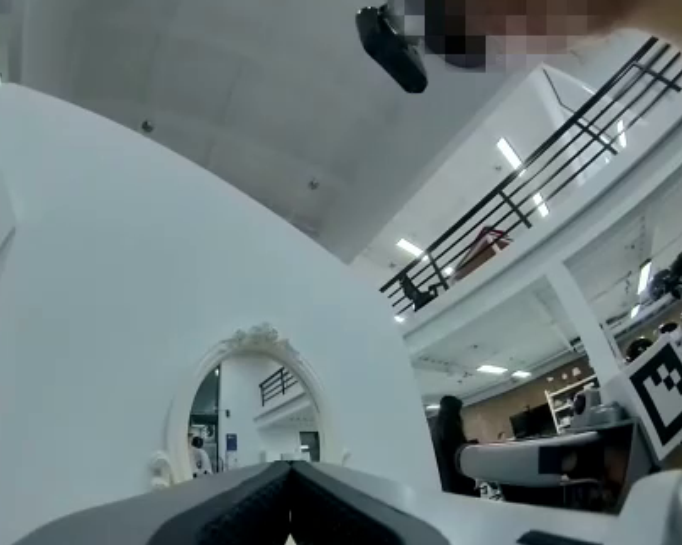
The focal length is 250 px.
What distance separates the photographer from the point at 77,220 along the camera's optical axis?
0.660 meters

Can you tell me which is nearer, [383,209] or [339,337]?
[339,337]

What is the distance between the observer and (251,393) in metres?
0.715

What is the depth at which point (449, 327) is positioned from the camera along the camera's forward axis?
10.655 feet

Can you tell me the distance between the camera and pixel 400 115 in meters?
4.149

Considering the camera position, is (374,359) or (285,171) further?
(285,171)

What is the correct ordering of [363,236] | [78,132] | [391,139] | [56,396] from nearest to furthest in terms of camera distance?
[56,396] < [78,132] < [391,139] < [363,236]

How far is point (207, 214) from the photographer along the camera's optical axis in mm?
1112

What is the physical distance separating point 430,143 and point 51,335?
17.184ft

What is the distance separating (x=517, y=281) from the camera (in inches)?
110.74

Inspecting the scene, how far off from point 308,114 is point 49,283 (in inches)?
170.84

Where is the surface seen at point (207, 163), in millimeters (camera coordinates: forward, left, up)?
(3996, 2178, 1981)

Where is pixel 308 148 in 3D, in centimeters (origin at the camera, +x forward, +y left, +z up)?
(432.4, 48.1, 214.1)

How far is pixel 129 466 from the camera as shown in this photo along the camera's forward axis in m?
0.351

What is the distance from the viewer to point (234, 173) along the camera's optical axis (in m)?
4.267

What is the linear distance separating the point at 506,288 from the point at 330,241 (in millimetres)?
3559

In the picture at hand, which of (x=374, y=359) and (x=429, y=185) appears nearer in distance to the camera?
(x=374, y=359)

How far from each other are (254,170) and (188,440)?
4.603 meters

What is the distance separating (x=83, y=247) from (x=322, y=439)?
3.542 feet

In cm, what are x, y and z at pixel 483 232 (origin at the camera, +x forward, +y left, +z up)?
(372.7, -207.2, 63.2)

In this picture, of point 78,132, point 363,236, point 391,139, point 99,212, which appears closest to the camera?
point 99,212

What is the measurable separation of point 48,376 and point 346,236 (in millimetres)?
5360

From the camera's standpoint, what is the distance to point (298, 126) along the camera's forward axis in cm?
405.5
